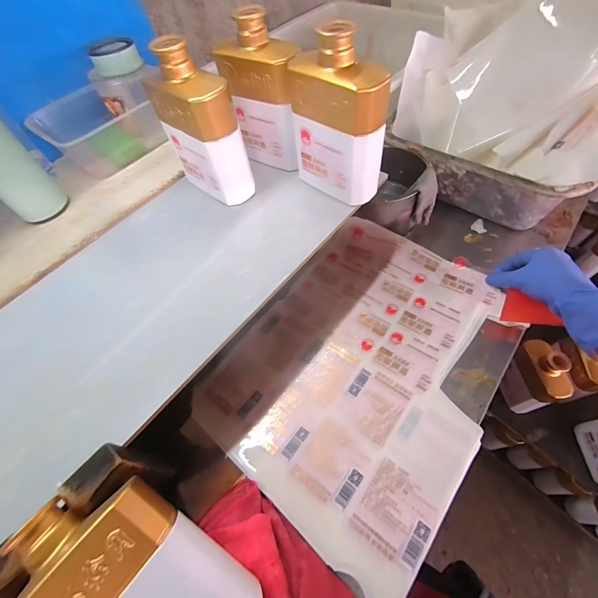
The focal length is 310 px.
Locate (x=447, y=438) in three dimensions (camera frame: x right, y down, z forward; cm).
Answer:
(16.5, 15.5, 34.3)

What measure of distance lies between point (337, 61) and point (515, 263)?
1.070 ft

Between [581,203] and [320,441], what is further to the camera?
[581,203]

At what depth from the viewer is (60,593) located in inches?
7.59

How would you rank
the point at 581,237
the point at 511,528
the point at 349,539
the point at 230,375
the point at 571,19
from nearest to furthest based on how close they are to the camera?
the point at 349,539 < the point at 230,375 < the point at 571,19 < the point at 511,528 < the point at 581,237

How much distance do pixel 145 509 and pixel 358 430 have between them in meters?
0.23

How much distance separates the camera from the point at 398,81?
53.5 cm

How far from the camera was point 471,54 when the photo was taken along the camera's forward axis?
52.6cm

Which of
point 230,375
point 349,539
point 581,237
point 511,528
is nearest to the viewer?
point 349,539

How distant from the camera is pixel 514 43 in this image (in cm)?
48.7

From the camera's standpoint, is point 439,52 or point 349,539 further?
point 439,52

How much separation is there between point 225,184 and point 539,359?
24.54 inches

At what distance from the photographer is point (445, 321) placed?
418 mm

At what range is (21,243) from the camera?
15.48 inches

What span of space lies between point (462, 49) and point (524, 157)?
0.25 metres

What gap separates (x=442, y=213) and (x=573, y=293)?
257 mm

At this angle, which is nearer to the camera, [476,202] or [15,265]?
[15,265]

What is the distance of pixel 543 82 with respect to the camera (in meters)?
0.45

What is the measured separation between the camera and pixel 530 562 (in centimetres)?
75.5

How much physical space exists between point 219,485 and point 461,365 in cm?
31.7

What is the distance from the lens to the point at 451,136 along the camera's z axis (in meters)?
0.53

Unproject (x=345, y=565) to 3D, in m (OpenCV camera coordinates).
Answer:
(0.044, 0.252, 0.292)

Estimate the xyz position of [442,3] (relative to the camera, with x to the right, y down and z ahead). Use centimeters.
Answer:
(35.1, -72.2, 75.3)
